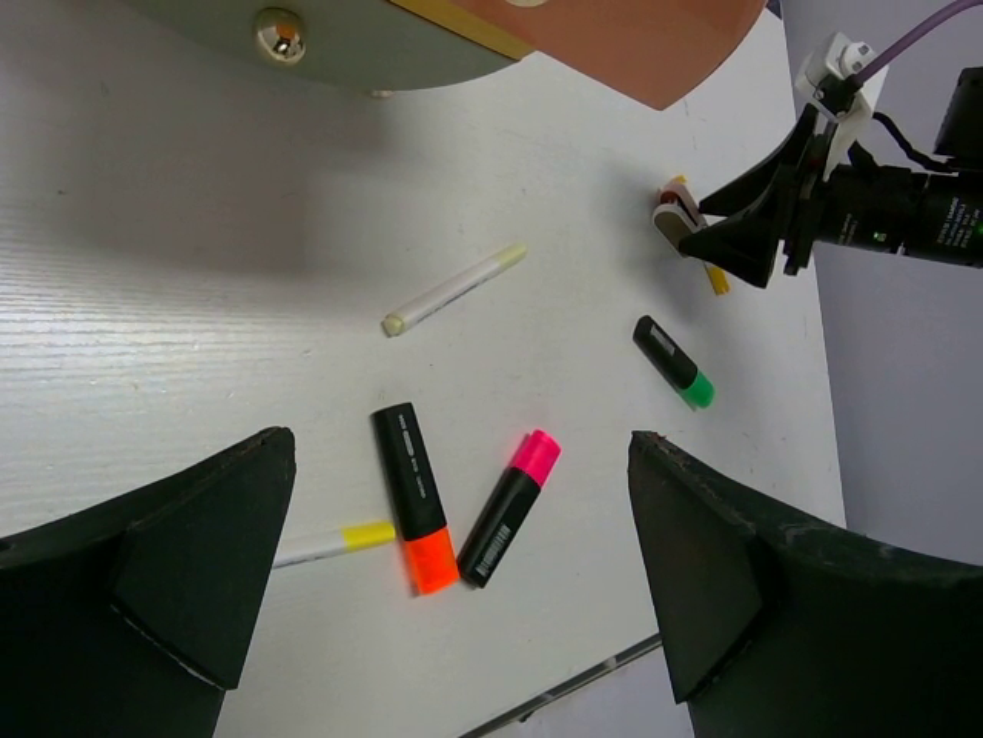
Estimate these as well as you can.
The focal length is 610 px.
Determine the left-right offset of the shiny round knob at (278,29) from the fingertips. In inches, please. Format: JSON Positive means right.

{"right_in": -3.1}

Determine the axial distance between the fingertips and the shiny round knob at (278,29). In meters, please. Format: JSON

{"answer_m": 0.184}

